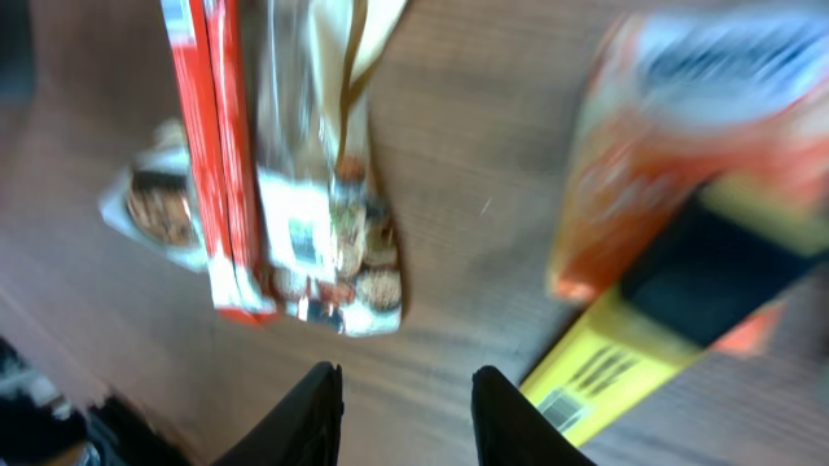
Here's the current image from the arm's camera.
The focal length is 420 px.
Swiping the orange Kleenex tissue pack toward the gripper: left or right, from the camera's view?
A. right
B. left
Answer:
B
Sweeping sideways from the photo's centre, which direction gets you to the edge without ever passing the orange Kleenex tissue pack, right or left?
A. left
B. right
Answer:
A
